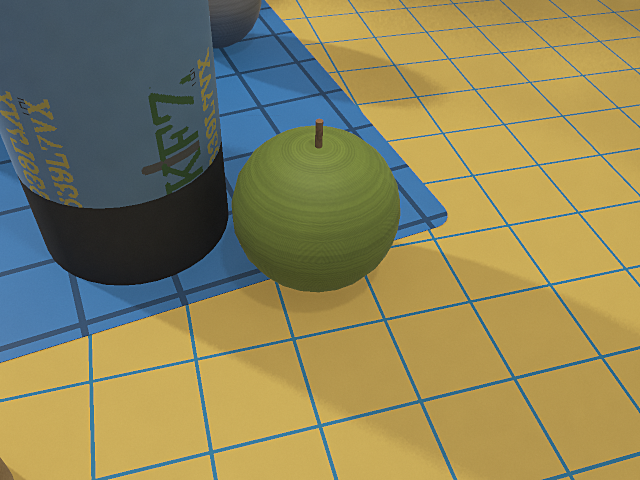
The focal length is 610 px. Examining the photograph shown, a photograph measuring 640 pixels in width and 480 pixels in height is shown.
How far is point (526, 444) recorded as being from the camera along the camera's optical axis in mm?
194

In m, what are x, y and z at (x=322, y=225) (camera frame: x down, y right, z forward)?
(-0.005, 0.001, 0.197)

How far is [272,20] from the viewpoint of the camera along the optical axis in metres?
0.394

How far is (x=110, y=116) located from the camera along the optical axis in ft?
0.598

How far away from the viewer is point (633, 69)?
1.200 ft

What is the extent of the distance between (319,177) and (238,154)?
0.106 meters

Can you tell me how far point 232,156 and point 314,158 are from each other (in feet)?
0.329

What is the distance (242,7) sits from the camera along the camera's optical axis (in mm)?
334

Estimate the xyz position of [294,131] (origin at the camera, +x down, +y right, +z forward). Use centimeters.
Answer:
(-3.8, -0.9, 21.6)

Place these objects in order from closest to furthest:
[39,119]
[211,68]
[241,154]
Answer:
1. [39,119]
2. [211,68]
3. [241,154]

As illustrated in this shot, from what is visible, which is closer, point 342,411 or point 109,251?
point 342,411

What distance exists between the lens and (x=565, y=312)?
0.764 ft

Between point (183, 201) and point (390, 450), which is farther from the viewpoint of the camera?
point (183, 201)

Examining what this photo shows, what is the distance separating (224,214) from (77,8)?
4.28 inches

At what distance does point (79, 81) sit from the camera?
0.565 feet

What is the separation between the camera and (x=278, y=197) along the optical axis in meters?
0.199

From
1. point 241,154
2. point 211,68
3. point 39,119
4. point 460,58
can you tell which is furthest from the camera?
point 460,58

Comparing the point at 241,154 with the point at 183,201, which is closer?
the point at 183,201

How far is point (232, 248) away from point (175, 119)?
6.9 cm

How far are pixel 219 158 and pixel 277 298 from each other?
58 millimetres

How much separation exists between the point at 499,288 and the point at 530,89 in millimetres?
156

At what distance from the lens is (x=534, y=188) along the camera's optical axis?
11.19 inches

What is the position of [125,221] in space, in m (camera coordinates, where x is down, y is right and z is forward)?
(-0.006, -0.067, 0.212)
